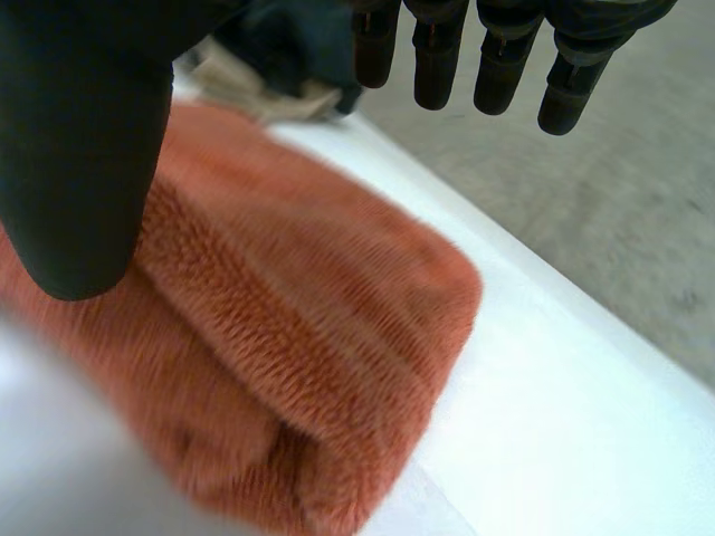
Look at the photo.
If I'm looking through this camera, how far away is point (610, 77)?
Somewhere near 58.5 centimeters.
